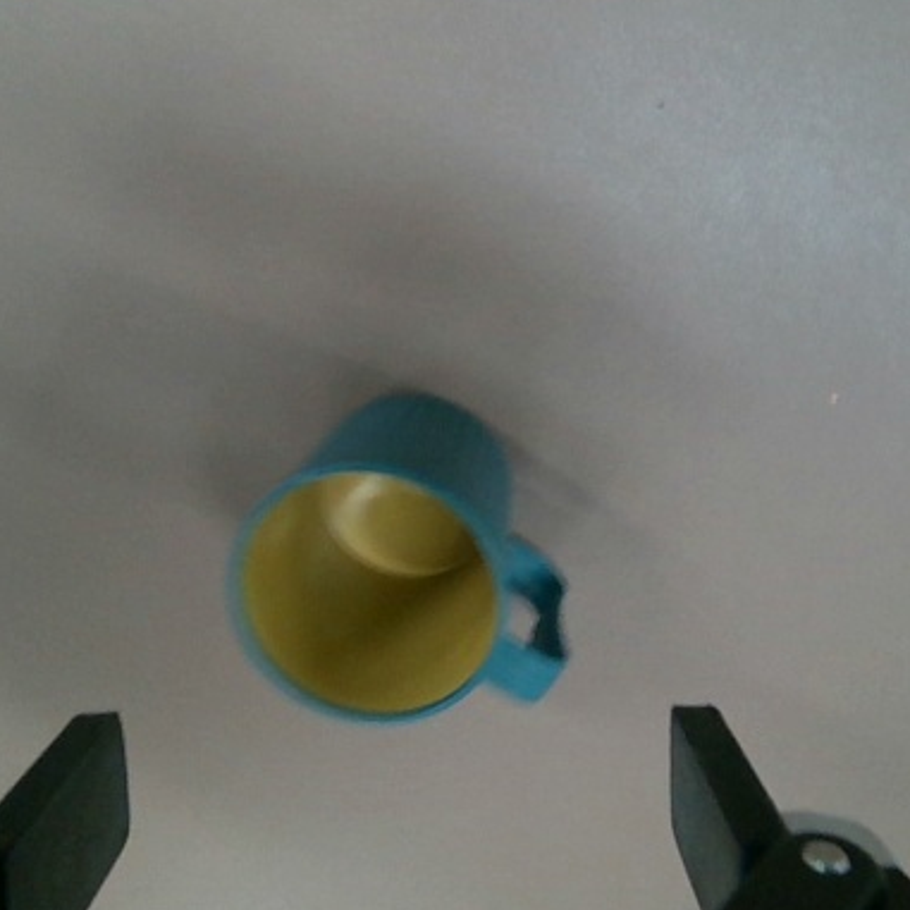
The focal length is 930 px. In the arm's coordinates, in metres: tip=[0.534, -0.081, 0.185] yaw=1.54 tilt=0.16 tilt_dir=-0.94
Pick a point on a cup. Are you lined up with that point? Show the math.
Cup: pixel (383, 576)
Going straight down, the gripper lands at: (464, 514)
Error right in the picture ~ -0.038 m
Error up in the picture ~ -0.050 m
Picture right, in the arm's axes = (cos(yaw), sin(yaw)) = (cos(1.54), sin(1.54)) = (0.031, 1.000)
Picture up, in the arm's axes = (-sin(yaw), cos(yaw)) = (-1.000, 0.031)
Move = error right * picture right + error up * picture up = -0.038 * (0.031, 1.000) + (-0.050) * (-1.000, 0.031) = (0.049, -0.040) m
Goal = tip + move = (0.534, -0.081) + (0.049, -0.040) = (0.583, -0.121) m
Length of the move = sqrt(0.049**2 + (-0.040)**2) = 0.063 m
Lined up (within 0.02 m)? 0.063 >= 0.02, so no
